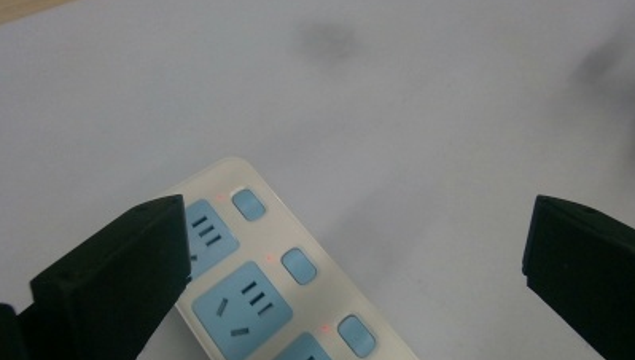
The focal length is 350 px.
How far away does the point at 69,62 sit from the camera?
24.9cm

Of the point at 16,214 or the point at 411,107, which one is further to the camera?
the point at 411,107

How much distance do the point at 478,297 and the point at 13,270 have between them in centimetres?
25.7

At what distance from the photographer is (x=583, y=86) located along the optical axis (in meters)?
0.316

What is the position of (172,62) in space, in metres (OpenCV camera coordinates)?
(-0.109, -0.088, 0.262)

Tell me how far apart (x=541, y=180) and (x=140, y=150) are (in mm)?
285

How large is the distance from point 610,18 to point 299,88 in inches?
14.82

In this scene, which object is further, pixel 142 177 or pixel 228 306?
pixel 142 177

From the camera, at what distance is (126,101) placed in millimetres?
240

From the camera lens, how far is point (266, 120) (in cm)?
24.8

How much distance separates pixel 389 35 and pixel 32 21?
0.929 feet

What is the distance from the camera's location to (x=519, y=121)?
283 mm

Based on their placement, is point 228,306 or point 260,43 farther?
point 260,43

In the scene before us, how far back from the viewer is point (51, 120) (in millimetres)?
225

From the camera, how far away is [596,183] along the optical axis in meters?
0.261

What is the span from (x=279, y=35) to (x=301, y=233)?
0.615ft

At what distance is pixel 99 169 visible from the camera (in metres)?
0.213

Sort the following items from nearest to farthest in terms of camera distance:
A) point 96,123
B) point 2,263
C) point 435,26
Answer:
point 2,263, point 96,123, point 435,26

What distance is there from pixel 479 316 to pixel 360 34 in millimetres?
244

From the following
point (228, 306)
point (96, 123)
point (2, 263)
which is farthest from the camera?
point (96, 123)

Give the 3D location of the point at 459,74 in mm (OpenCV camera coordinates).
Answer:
(125, -93, 301)

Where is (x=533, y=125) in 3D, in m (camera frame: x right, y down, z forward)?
(0.181, -0.046, 0.283)

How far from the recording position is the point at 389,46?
30.6cm
